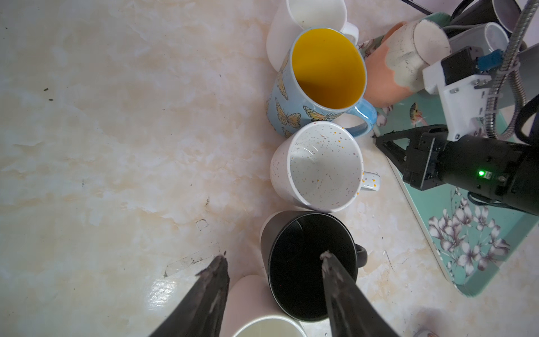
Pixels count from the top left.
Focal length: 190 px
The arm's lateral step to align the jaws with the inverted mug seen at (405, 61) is 7 in right.
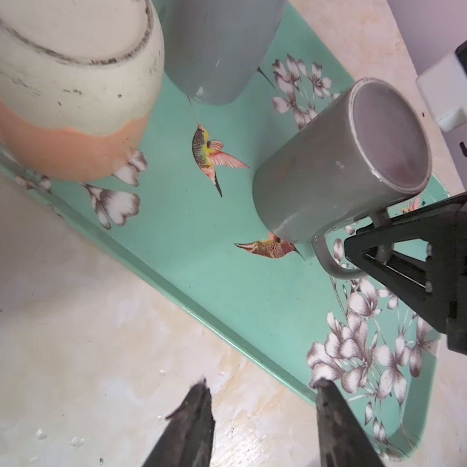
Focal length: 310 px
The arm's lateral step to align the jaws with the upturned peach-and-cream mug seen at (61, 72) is 3 in left.
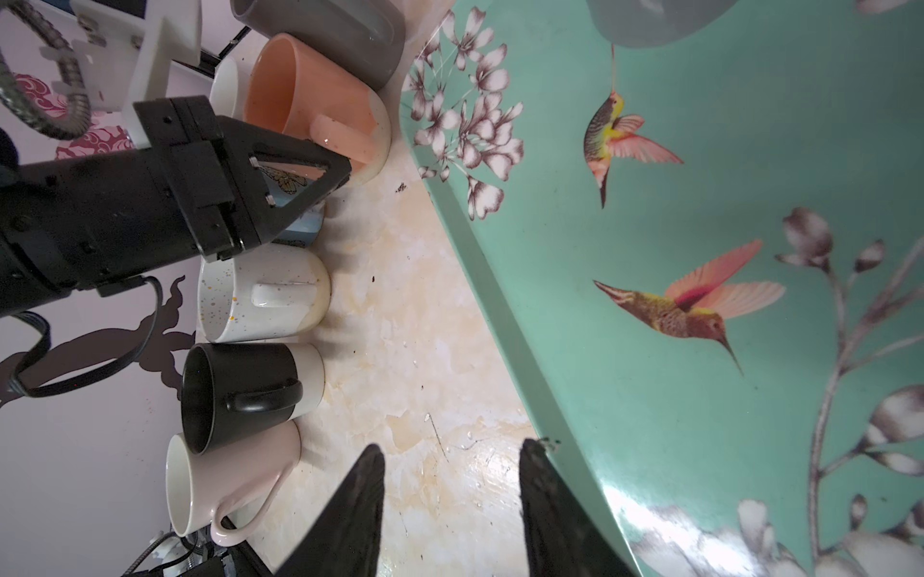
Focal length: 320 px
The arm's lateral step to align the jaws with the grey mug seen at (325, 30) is 4 in left.
